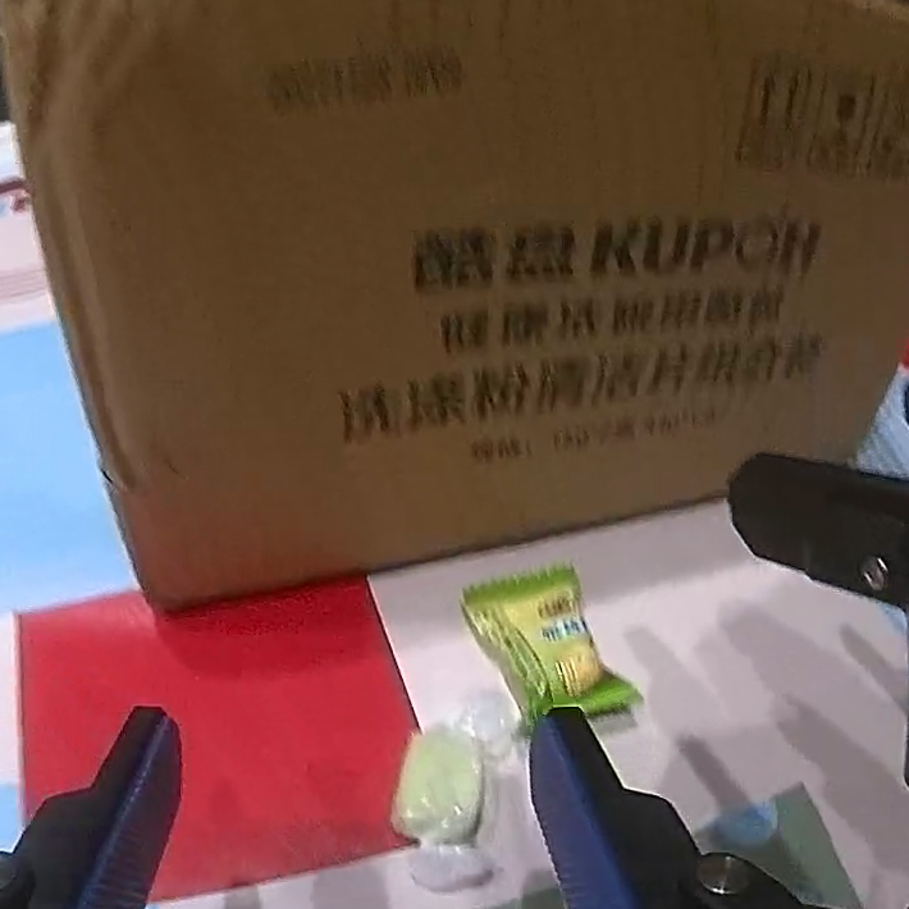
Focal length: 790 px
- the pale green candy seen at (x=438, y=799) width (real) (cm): 2
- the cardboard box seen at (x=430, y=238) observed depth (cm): 14
